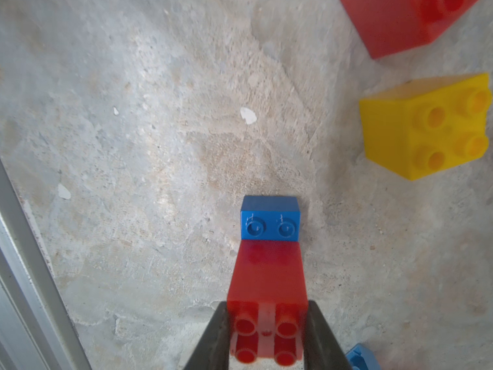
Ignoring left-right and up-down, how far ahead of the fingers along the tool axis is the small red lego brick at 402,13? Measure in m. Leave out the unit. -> 0.034
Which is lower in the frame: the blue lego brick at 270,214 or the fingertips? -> the fingertips
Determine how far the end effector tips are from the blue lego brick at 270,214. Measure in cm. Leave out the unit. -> 4.1
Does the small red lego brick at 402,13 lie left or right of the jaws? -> right
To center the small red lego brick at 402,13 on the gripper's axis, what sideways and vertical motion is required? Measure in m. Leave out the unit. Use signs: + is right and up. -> 0.048, 0.104
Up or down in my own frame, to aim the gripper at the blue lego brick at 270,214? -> up
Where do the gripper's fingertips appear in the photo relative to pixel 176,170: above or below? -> below
